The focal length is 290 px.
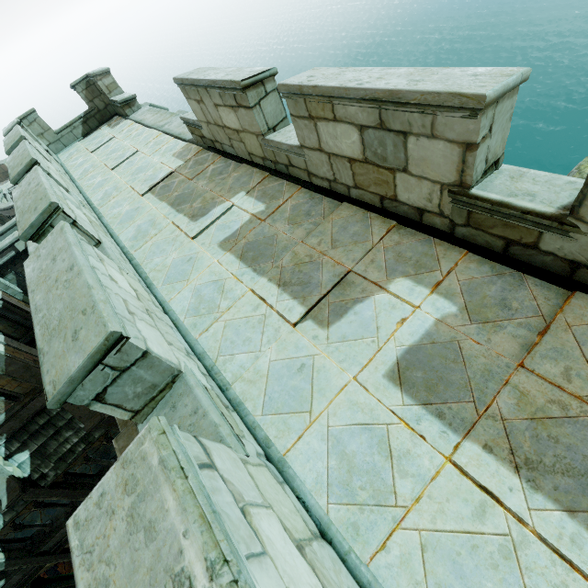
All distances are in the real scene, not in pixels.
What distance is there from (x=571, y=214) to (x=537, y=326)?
883mm

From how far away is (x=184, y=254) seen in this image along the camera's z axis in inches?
179

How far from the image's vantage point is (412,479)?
208 cm

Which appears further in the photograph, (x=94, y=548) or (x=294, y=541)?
(x=294, y=541)

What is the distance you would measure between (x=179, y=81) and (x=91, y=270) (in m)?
4.57

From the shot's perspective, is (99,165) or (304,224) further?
(99,165)

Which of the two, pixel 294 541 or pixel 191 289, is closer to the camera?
pixel 294 541

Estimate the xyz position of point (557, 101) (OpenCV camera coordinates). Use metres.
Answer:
(40.15, -29.36, 44.84)

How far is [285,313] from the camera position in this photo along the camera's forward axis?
3.26 meters

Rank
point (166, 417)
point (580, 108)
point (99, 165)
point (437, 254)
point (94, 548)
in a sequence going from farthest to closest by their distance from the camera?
point (580, 108) → point (99, 165) → point (437, 254) → point (166, 417) → point (94, 548)

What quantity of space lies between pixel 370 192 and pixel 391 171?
0.50 m

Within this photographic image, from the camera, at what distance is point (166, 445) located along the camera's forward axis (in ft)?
4.41

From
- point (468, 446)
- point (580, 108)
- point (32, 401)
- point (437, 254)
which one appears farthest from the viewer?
point (580, 108)

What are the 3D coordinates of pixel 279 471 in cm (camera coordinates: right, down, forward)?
(-11, 142, 236)

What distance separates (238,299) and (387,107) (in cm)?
253

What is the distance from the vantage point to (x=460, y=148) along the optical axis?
2.38 m

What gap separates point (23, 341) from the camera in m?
11.9

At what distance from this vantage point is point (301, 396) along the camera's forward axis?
2.68 m

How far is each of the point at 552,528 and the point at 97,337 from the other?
303cm

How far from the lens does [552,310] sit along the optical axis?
243cm

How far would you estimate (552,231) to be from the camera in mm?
2293

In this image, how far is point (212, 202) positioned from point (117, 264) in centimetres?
195

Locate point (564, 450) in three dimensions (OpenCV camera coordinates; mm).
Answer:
(1749, 1013, 1900)
